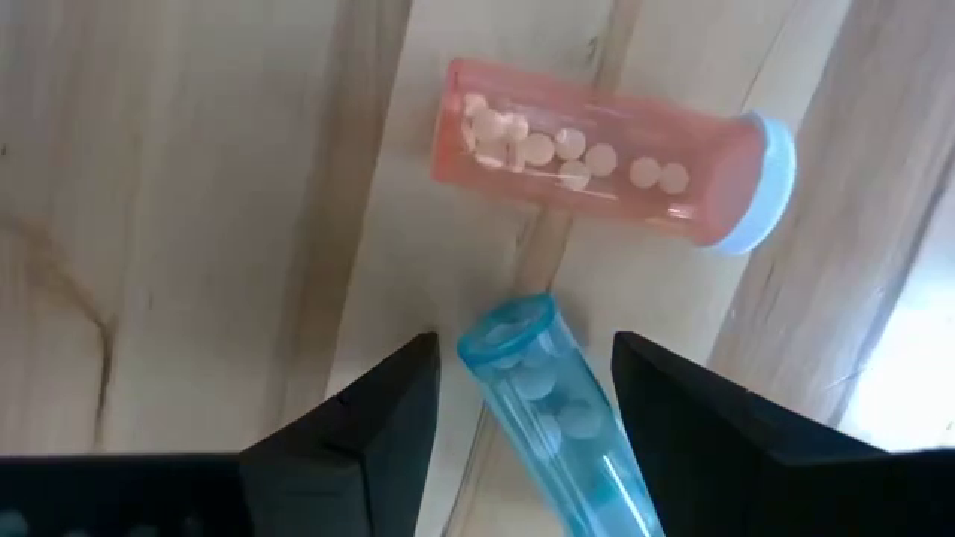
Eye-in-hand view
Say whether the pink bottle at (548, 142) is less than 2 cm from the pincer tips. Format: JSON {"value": false}
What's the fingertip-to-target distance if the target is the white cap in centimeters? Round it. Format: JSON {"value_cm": 5}
